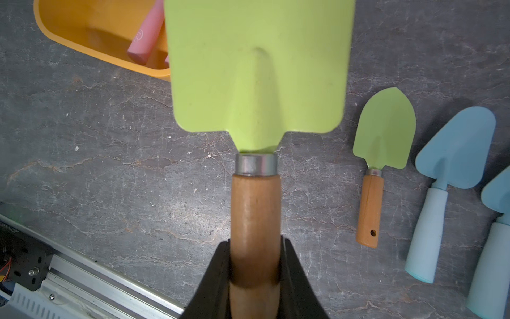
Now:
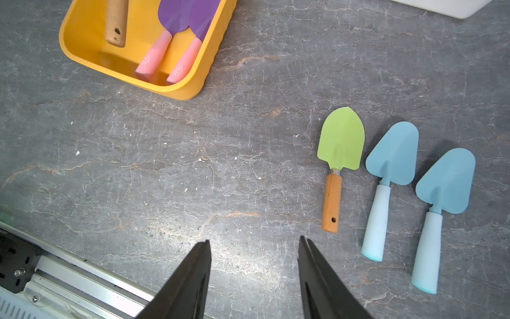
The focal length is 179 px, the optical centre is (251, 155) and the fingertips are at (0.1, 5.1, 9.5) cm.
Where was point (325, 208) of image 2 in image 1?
[362, 217]
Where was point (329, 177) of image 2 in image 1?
[368, 179]
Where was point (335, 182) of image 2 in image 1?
[375, 185]
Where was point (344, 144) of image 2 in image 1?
[387, 136]
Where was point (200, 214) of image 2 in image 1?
[212, 217]
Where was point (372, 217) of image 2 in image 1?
[421, 228]
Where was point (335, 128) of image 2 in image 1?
[376, 116]
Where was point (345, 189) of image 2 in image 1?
[386, 192]
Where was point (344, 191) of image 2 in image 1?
[385, 195]
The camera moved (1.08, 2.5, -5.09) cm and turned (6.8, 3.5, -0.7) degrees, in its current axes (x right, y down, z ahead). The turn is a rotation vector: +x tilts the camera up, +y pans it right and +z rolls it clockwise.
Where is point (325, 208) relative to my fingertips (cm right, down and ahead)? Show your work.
In image 1: (362, 217)
Lens distortion: small
With the camera's turn undone = (362, 217) rotated by (-6.8, -3.5, 0.7) degrees = (351, 241)
Disparity in y = 241 - 208 = 33 px
Pixels from centre = 241 - 155 = 86 px
Depth = (focal length × move down - pixels from centre × move ahead) / disparity = (179 × 2.5 - 86 × (-5.09)) / 33 = (447.5 - (-437.74)) / 33 = 885.24 / 33 = 26.8 cm
Right of the camera ≈ 11.2 cm
Down from the camera ≈ 7.5 cm
Offset = (right, down, depth) - fingertips = (11.2, 7.5, 26.8) - (0.1, 5.1, 9.5) = (11.1, 2.4, 17.3) cm
Between the fingers? no
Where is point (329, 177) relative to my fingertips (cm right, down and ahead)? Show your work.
In image 1: (368, 179)
Lens distortion: small
With the camera's turn undone = (368, 179) rotated by (-6.8, -3.5, 0.7) degrees = (355, 201)
Disparity in x = 355 - 329 = 26 px
Pixels from centre = 355 - 251 = 104 px
Depth = (focal length × move right - pixels from centre × move ahead) / disparity = (179 × 1.08 - 104 × (-5.09)) / 26 = (193.32 - (-529.36)) / 26 = 722.68 / 26 = 27.8 cm
Right of the camera ≈ 12.2 cm
Down from the camera ≈ 3.2 cm
Offset = (right, down, depth) - fingertips = (12.2, 3.2, 27.8) - (0.1, 5.1, 9.5) = (12.1, -1.9, 18.3) cm
Between the fingers? no
